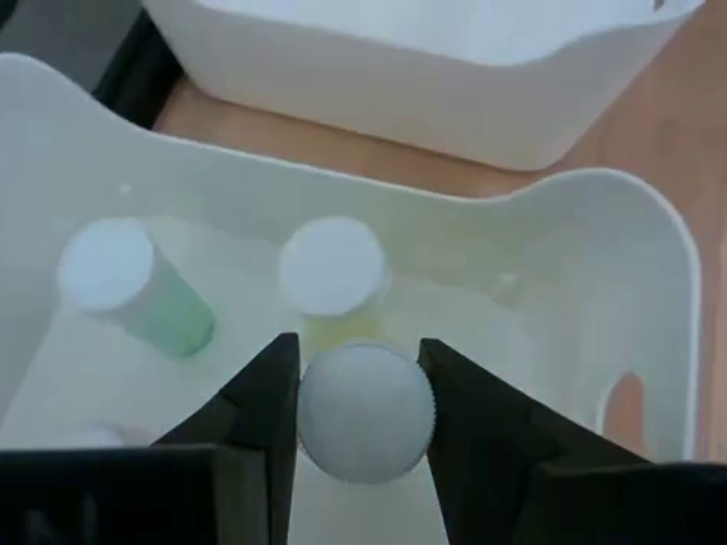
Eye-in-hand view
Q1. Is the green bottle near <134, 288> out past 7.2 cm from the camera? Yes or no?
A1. Yes

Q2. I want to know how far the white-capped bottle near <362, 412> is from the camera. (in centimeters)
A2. 8.6 cm

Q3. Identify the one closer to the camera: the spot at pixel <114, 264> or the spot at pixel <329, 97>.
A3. The spot at pixel <114, 264>

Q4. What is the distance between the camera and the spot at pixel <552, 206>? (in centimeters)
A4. 13.0 cm

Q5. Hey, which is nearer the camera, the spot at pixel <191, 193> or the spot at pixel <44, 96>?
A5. The spot at pixel <44, 96>

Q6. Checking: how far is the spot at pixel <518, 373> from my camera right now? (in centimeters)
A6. 17.6 cm

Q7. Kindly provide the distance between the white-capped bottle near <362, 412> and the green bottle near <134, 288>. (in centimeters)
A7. 7.2 cm

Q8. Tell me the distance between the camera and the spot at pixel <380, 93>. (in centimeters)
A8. 18.5 cm

